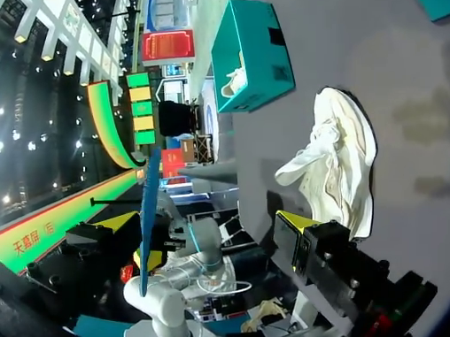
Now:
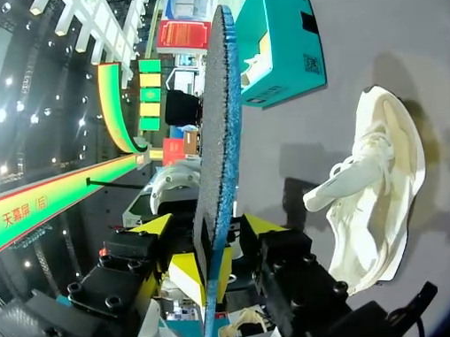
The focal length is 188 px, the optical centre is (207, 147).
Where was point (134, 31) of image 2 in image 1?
[118, 47]
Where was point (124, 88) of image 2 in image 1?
[115, 105]
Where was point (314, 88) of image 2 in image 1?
[285, 92]
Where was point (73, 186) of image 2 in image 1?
[78, 208]
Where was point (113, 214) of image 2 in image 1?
hidden
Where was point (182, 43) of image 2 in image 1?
[166, 54]
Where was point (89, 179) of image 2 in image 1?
[92, 199]
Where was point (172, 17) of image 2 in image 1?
[154, 29]
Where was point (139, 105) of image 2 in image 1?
[132, 120]
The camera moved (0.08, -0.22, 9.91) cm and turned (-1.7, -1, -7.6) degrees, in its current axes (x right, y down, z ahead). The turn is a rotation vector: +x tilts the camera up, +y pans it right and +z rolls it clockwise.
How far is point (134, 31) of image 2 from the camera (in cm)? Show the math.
In image 1: (118, 47)
Lens distortion: too large to triangulate
Estimated depth ≈ 673.3 cm
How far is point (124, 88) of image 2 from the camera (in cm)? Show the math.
In image 1: (115, 105)
Lens distortion: too large to triangulate
Estimated depth ≈ 688.0 cm
